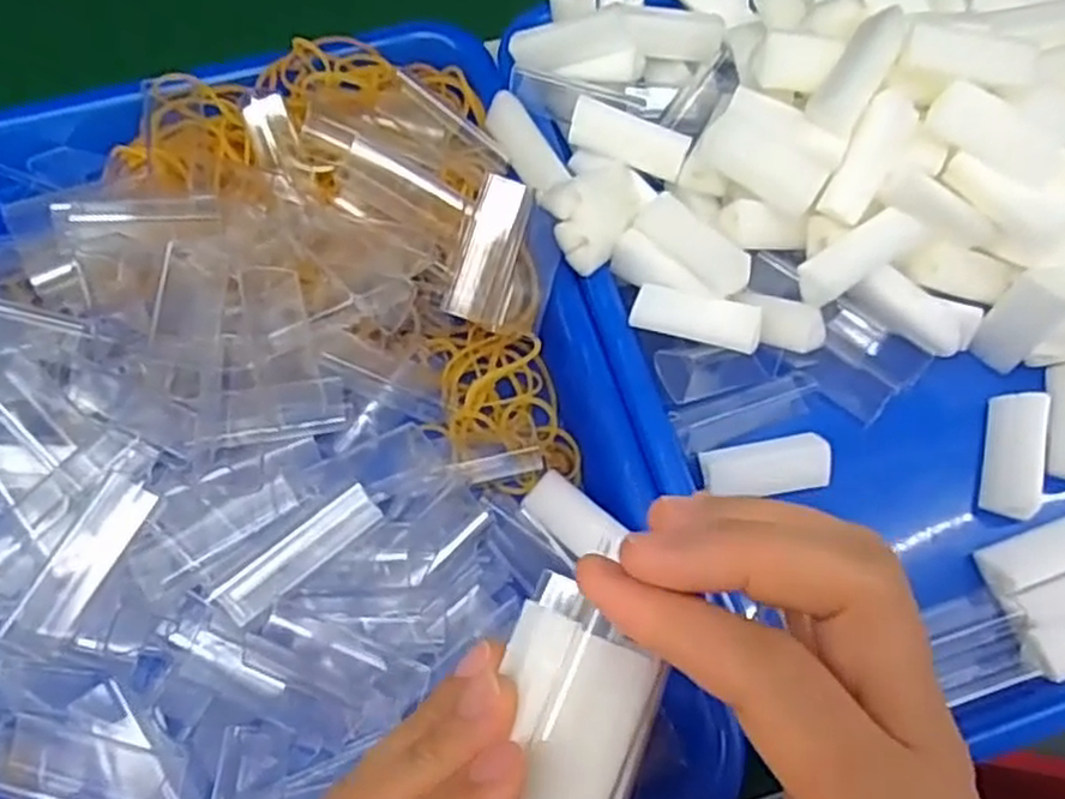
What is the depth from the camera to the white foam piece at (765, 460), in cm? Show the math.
Opposite edges: (703, 479), (832, 457)
Physical size parallel to the image plane ~ 4.8 cm
Apparent size = sqrt((832 - 703)**2 + (479 - 457)**2) = 131 px
Focal length ~ 850 px
Depth = focal length * physical size / apparent size = 850 * 4.8 / 131 = 31.1 cm
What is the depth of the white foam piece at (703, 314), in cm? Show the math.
Opposite edges: (633, 302), (760, 332)
Physical size parallel to the image plane ~ 4.7 cm
Apparent size = sqrt((760 - 633)**2 + (332 - 302)**2) = 130 px
Depth = focal length * physical size / apparent size = 850 * 4.7 / 130 = 30.7 cm
